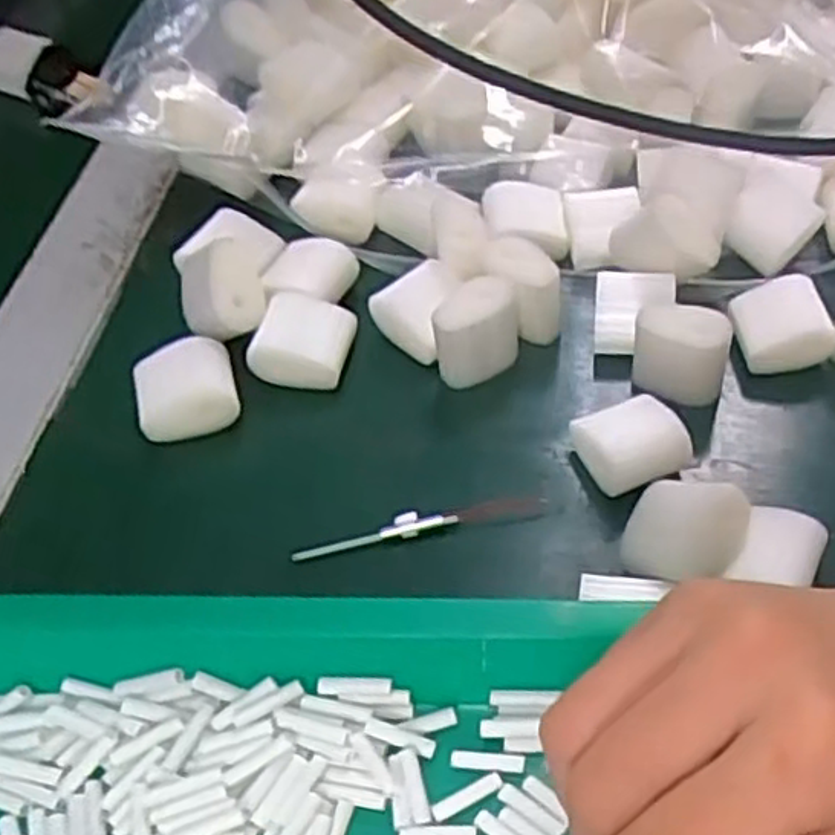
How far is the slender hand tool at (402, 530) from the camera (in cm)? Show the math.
Edges: (294, 552), (546, 502)
Actual size parallel to the image plane ≈ 9.4 cm
Size in the image = √((546 - 294)² + (552 - 502)²) = 257 px
Focal length ≈ 930 px
Distance = focal length × actual size / size in the image = 930 × 9.4 / 257 = 34.0 cm
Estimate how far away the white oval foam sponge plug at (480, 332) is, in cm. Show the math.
Edges: (475, 277), (475, 386)
Actual size parallel to the image plane ≈ 4.5 cm
Size in the image = 386 - 277 = 109 px
Distance = focal length × actual size / size in the image = 930 × 4.5 / 109 = 38.4 cm
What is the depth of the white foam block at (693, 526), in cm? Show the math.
Edges: (622, 532), (747, 531)
Actual size parallel to the image plane ≈ 4.3 cm
Size in the image = √((747 - 622)² + (532 - 531)²) = 125 px
Distance = focal length × actual size / size in the image = 930 × 4.3 / 125 = 32.0 cm
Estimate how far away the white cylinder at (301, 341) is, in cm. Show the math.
Edges: (253, 335), (345, 367)
Actual size parallel to the image plane ≈ 4.0 cm
Size in the image = √((345 - 253)² + (367 - 335)²) = 97 px
Distance = focal length × actual size / size in the image = 930 × 4.0 / 97 = 38.4 cm
